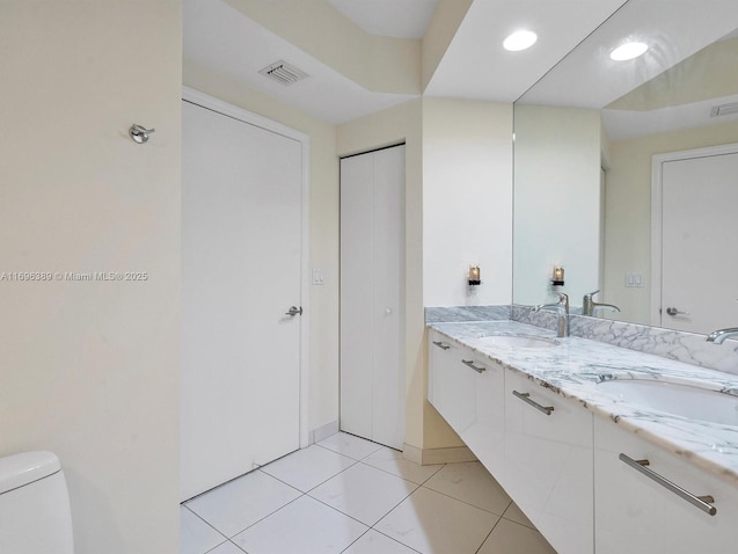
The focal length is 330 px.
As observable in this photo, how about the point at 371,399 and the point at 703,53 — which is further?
the point at 371,399

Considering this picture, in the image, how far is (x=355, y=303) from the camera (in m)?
2.47

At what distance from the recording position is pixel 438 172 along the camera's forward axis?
6.82ft

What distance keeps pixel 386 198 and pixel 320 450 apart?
5.82 ft

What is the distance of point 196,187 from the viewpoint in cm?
176

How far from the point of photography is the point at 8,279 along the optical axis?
0.90 m

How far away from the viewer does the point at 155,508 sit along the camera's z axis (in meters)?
1.15

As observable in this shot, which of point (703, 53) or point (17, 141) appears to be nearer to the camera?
point (17, 141)

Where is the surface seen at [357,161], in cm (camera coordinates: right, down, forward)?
(-8, -84, 244)

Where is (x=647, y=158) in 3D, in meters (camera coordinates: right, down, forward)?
(1.16, -0.49, 1.39)

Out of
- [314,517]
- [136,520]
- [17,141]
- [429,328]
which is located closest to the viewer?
[17,141]

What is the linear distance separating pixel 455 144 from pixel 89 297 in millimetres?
1977

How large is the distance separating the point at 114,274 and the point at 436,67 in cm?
181

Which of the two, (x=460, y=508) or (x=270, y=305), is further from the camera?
(x=270, y=305)

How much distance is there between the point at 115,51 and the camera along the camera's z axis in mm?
1069

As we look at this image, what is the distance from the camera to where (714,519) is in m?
0.55

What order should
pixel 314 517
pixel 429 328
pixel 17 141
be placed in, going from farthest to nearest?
pixel 429 328 > pixel 314 517 > pixel 17 141

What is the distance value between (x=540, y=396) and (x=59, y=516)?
1.35m

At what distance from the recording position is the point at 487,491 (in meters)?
1.79

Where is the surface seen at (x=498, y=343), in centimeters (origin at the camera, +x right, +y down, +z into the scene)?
(67, 34, 172)

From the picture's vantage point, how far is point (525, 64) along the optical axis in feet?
5.82

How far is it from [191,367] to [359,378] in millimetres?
1132

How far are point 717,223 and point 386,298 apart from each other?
5.33 feet
